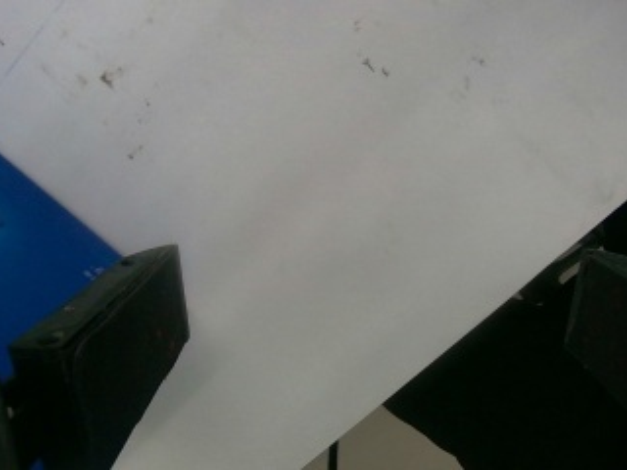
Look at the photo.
The estimated depth of the surface at (300,255) from the camera is 25.2 centimeters.
Seen from the camera, the surface at (79,140) lies at a depth of 23.4 centimeters.
A straight line from the surface at (189,412) to the surface at (145,267) would be 22.7 centimeters long.
The photo places the surface at (626,151) at a depth of 23.5 centimeters.
As the crow flies, the surface at (543,145) to the surface at (300,255) is 15.3 centimeters.
